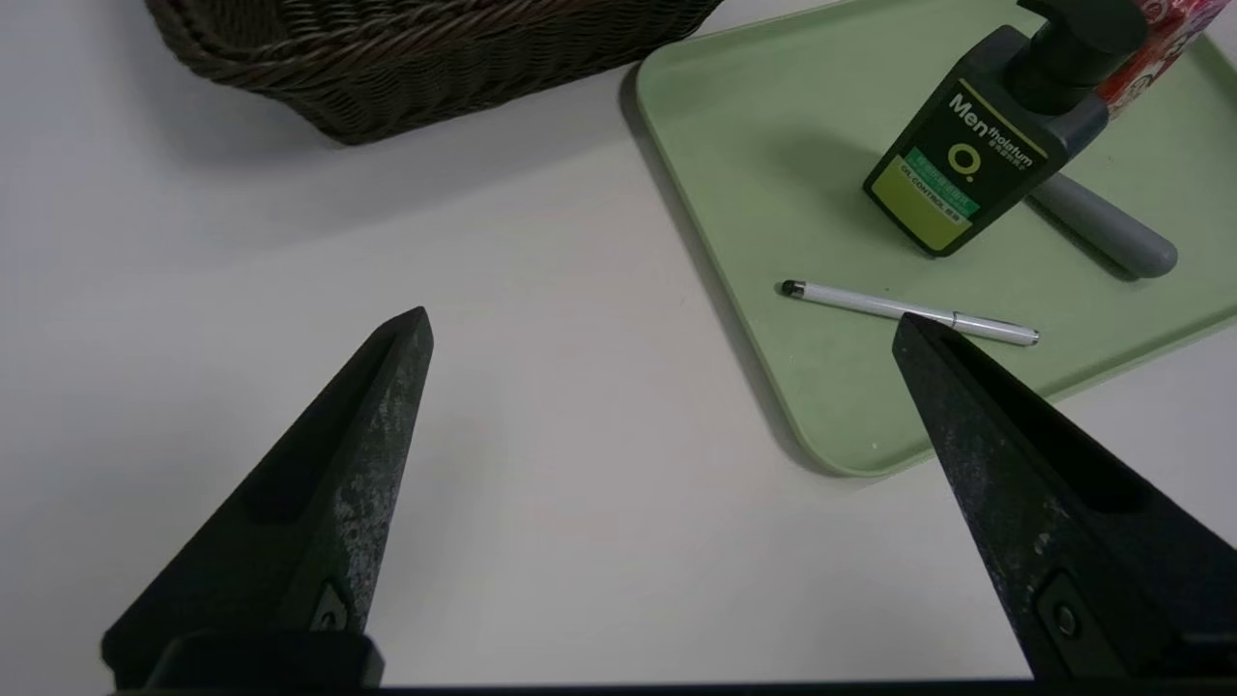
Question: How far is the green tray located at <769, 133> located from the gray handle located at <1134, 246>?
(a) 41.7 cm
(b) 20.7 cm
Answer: (b) 20.7 cm

